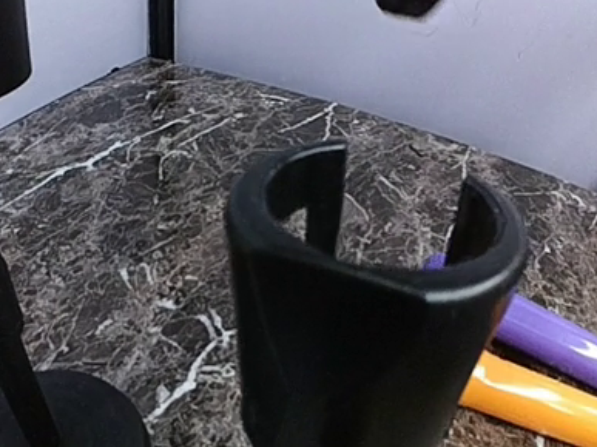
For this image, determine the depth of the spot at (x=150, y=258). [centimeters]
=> Roughly 38.5cm from the viewpoint.
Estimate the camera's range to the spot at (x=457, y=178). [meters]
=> 0.537m, roughly.
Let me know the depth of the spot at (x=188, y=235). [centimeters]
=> Depth: 41.4cm.
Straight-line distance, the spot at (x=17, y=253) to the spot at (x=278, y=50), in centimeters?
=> It's about 49.2cm.
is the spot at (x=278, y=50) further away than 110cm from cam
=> Nope.
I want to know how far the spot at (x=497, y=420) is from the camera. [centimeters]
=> The depth is 30.2cm.
